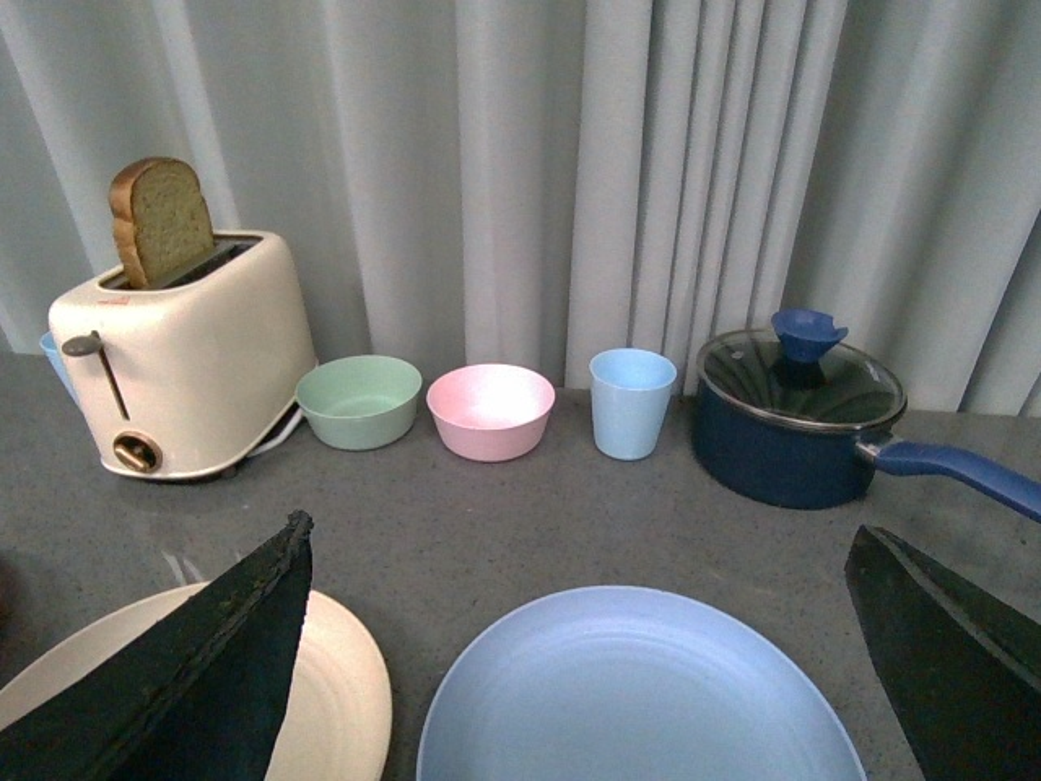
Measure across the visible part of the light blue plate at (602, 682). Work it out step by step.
Physical span ≈ 20.8 cm
Edges: (441, 683), (812, 683)
Span in the image = 812 − 441 = 371 px
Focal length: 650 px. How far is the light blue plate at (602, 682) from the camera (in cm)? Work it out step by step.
Distance = focal length × physical span ÷ span in the image = 650 × 20.8 ÷ 371 = 36.4 cm
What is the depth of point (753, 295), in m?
0.627
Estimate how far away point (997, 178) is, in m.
0.549
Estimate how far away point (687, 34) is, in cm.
50.2
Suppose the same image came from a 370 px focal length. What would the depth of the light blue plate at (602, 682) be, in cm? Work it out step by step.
Distance = focal length × physical span ÷ span in the image = 370 × 20.8 ÷ 371 = 20.7 cm
